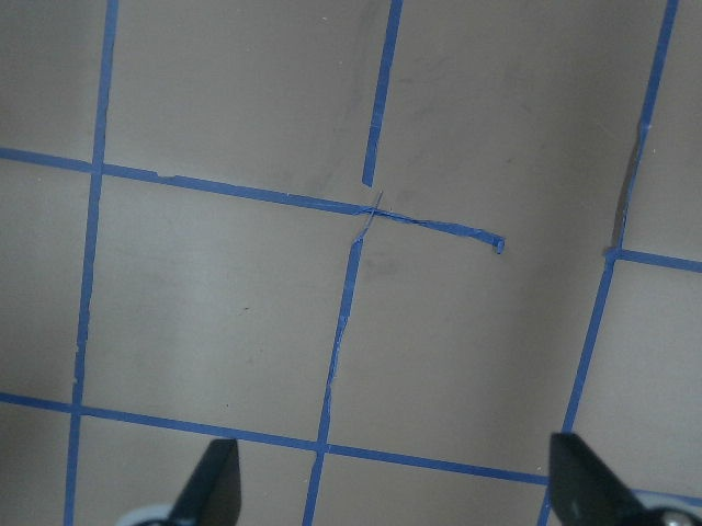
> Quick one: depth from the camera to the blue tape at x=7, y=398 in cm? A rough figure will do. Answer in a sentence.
I'd say 50 cm.
